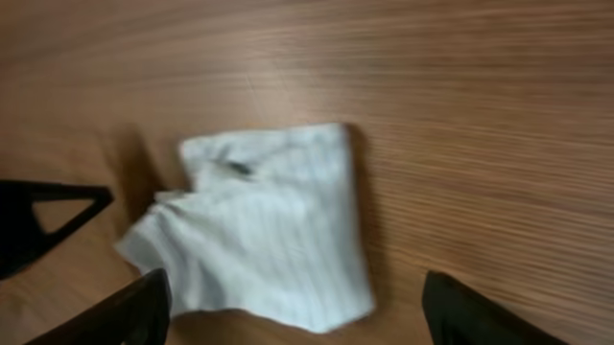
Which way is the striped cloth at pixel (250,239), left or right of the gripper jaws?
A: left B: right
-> A: left
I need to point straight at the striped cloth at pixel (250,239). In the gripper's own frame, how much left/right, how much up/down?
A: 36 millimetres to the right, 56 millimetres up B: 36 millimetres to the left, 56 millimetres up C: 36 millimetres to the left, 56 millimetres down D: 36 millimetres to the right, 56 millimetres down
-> C: 36 millimetres to the left, 56 millimetres down
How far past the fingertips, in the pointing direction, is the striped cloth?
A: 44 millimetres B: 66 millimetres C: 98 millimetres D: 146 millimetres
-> C: 98 millimetres
